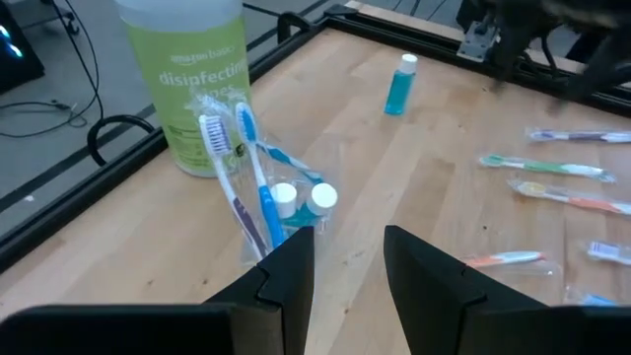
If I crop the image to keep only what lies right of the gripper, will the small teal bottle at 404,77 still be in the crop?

yes

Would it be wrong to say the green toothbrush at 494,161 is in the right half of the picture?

no

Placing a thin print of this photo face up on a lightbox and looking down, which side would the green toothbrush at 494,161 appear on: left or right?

right

